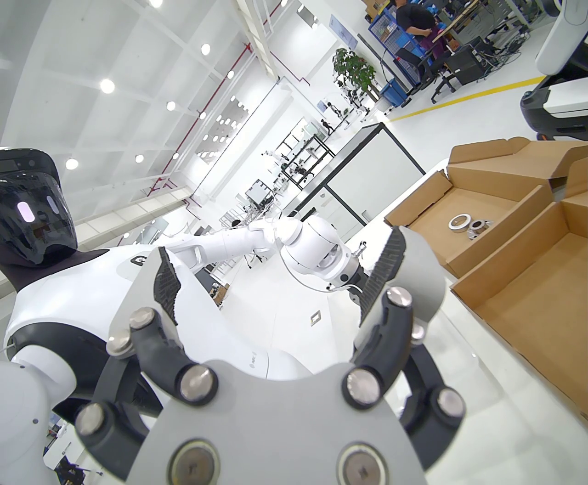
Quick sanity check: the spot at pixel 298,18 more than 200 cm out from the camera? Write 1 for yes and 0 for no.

1

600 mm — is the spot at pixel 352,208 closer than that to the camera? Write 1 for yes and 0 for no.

0

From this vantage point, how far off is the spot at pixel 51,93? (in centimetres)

266.8 cm

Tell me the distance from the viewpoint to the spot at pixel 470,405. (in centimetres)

27.6 cm

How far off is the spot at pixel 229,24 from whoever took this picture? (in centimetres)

415.8 cm

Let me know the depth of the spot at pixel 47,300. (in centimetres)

31.6 cm

